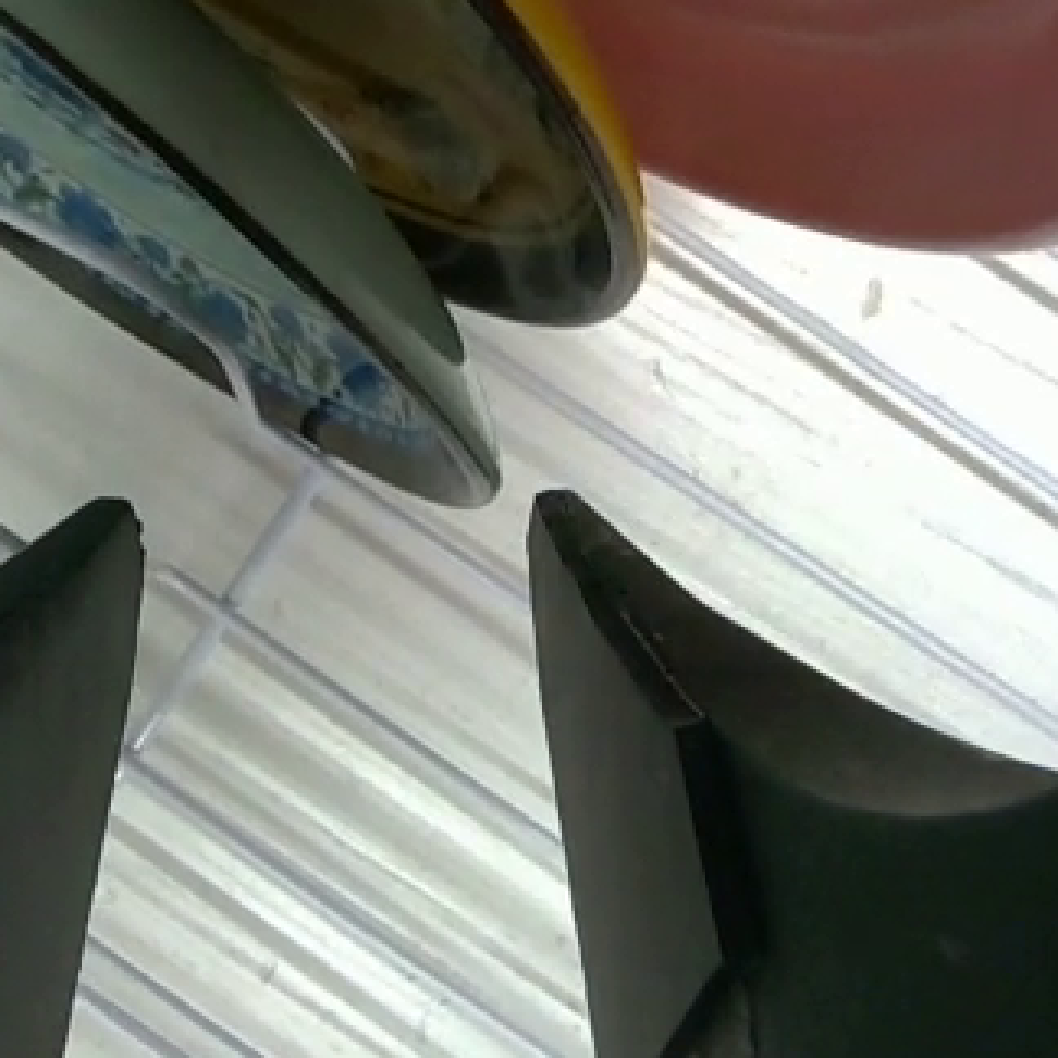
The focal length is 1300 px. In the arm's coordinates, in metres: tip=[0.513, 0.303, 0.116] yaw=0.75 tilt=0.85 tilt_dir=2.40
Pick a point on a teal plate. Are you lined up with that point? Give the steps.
Teal plate: at (194, 164)
Going straight down, the gripper lands at: (369, 482)
Gap right in the image ≈ 0.000 m
Gap up in the image ≈ 0.033 m
Image right, in the arm's axes = (cos(yaw), sin(yaw)) = (cos(0.75), sin(0.75)) = (0.732, 0.682)
Image up, in the arm's axes = (-sin(yaw), cos(yaw)) = (-0.682, 0.732)
Move = gap right × image right + gap up × image up = 0.000 × (0.732, 0.682) + 0.033 × (-0.682, 0.732) = (-0.023, 0.024) m
Target = tip + move = (0.513, 0.303) + (-0.023, 0.024) = (0.490, 0.327) m
Distance to move = √((-0.023)² + 0.024²) = 0.033 m
Lined up (within 0.02 m)? 0.033 ≥ 0.02, so no
